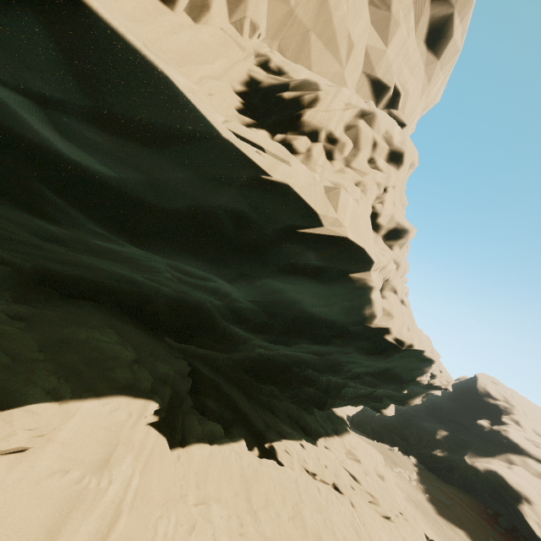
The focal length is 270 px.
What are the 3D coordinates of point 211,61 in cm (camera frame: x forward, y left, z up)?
(722, 157, 559)

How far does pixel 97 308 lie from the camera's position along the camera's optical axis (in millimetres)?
10844

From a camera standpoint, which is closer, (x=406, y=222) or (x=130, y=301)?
(x=406, y=222)

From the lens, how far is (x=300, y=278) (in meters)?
4.89

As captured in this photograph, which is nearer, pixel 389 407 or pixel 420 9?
pixel 420 9

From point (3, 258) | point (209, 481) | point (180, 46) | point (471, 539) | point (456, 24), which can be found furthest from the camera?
point (471, 539)

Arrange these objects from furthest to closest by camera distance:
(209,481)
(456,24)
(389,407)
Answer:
(389,407), (456,24), (209,481)

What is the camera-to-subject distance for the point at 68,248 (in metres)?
5.64

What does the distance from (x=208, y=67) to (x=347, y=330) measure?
838 cm

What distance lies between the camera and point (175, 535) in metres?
5.94

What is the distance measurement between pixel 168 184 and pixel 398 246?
793cm

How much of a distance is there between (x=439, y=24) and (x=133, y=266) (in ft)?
79.0

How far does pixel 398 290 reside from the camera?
9406 mm

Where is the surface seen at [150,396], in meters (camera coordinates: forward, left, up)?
(7.51, 3.34, -3.48)

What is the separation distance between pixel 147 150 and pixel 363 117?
7.65 meters

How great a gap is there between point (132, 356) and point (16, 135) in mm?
6766

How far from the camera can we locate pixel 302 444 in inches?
618

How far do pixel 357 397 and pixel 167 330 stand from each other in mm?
17815

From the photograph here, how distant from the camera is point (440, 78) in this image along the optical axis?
20547mm

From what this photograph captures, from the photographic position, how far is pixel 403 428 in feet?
167

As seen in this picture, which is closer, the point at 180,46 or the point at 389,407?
the point at 180,46

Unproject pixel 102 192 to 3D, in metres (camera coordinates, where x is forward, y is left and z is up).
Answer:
(3.43, 2.13, 0.99)

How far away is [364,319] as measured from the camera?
26.7 ft
